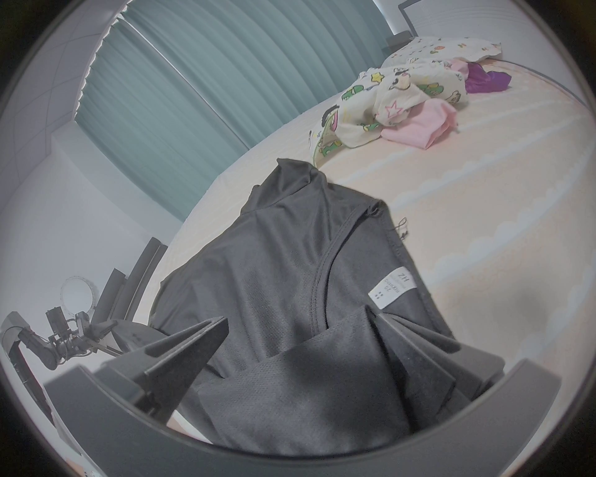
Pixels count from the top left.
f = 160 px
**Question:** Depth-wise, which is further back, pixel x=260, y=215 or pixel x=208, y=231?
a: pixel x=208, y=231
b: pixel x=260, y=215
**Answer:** a

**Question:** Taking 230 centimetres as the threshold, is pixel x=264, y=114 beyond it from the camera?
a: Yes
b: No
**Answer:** b

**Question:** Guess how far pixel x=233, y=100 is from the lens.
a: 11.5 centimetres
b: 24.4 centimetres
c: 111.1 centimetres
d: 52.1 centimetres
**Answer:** c

